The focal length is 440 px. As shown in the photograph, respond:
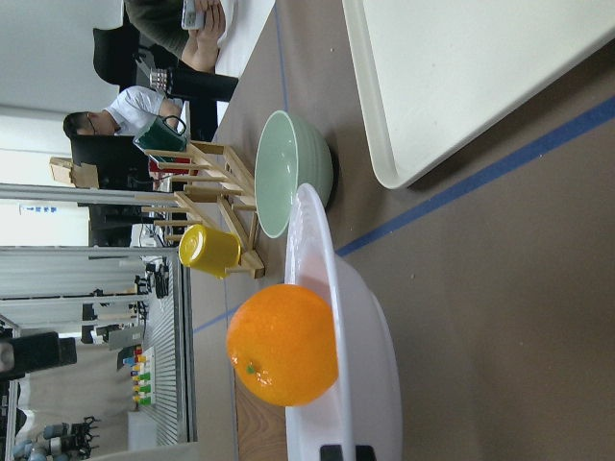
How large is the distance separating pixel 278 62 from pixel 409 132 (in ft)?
1.145

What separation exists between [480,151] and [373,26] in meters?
0.184

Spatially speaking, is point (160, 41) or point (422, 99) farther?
point (160, 41)

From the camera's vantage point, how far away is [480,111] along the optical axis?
0.926 feet

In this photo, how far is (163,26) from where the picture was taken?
145.0 centimetres

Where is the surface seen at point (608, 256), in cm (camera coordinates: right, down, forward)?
(14.4, 1.3, 21.1)

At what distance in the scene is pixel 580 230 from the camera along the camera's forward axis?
0.736 ft

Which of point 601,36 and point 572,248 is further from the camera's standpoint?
point 572,248

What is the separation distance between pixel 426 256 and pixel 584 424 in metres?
0.146

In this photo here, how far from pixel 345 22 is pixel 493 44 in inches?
8.59

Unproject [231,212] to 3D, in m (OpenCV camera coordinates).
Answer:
(-0.145, -0.031, 0.838)

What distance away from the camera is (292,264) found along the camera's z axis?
0.287 meters

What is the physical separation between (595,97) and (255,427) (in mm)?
618

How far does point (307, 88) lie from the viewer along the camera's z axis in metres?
0.540

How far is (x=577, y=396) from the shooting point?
222 mm

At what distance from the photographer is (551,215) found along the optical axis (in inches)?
9.43

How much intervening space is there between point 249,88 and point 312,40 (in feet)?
0.851

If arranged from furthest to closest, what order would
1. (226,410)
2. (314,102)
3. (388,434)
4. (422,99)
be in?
(226,410) → (314,102) → (422,99) → (388,434)

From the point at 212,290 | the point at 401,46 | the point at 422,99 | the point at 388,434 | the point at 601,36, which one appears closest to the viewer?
the point at 388,434

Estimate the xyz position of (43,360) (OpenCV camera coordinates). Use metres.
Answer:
(-0.175, 0.088, 0.293)

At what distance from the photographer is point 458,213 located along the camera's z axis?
11.93 inches

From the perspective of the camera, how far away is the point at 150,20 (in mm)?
1442

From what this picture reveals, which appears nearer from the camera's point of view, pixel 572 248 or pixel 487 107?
pixel 572 248
